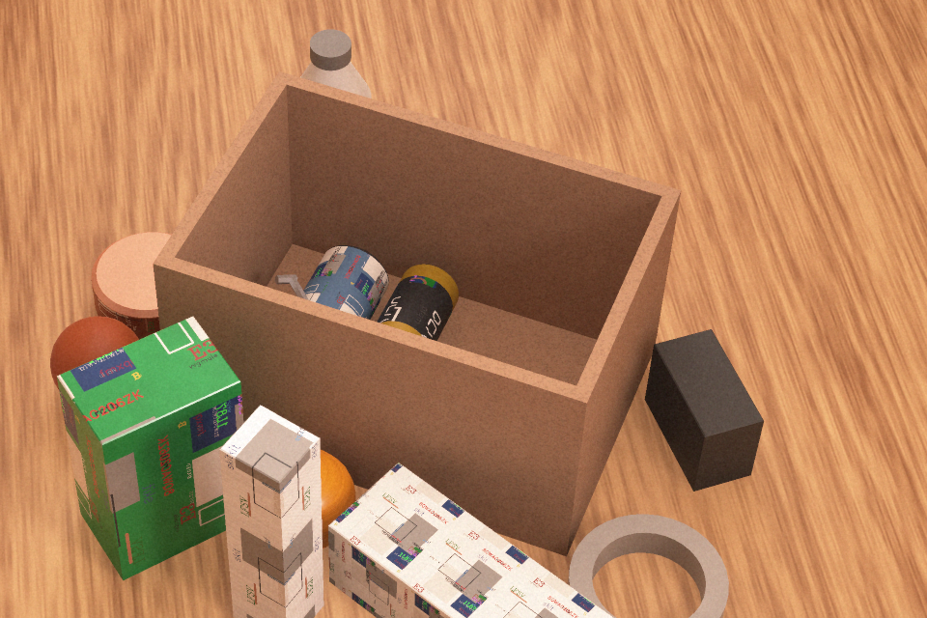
Query: Depth to the surface at (174,546), please. Measure in feet.
Result: 4.6 ft
Query: What is the distance between the camera and the hex key at (293,284)? Measure in feet.
Result: 4.9 ft
Query: How much distance separates the camera from the box at (273,518)? Measure in feet.
Result: 4.2 ft
Query: Tell me how far into the scene the surface at (520,588) sits, measured from the camera. Measure in feet.
Result: 4.4 ft
Query: Need depth of the surface at (610,399) from the camera. Measure in feet.
Result: 4.6 ft
Query: the depth at the surface at (675,315)? Measure in feet.
Result: 5.2 ft
Query: Please determine how far apart the box at (273,518) and the hex key at (293,284) are. Measure in feet.
Result: 0.9 ft
